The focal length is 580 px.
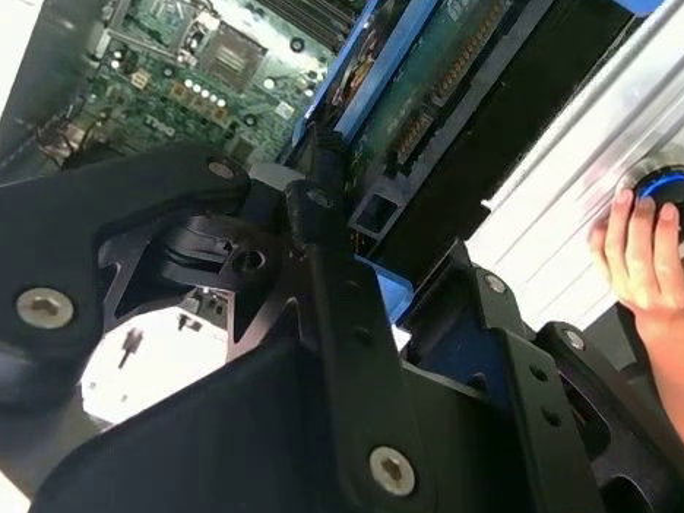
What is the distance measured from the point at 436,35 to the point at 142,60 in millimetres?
387

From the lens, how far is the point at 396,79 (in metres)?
0.133

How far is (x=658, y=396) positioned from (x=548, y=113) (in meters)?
0.728

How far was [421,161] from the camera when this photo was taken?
0.378 ft

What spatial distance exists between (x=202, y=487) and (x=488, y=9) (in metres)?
0.090

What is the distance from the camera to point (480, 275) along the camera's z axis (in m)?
0.125

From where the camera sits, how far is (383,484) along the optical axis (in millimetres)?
63

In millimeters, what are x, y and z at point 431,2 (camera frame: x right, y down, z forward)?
(20, -57, 126)

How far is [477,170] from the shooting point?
115mm

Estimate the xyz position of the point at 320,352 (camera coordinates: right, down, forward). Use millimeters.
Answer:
(-3, 12, 76)

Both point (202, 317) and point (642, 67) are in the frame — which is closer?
point (202, 317)

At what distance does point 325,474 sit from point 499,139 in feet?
0.240

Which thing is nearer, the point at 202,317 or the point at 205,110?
the point at 202,317

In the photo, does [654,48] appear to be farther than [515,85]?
Yes

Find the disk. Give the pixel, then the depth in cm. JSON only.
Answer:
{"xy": [456, 63], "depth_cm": 10.7}

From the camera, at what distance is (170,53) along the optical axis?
43.8cm

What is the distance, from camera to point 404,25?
0.446 ft

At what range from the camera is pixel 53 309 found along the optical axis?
2.64 inches
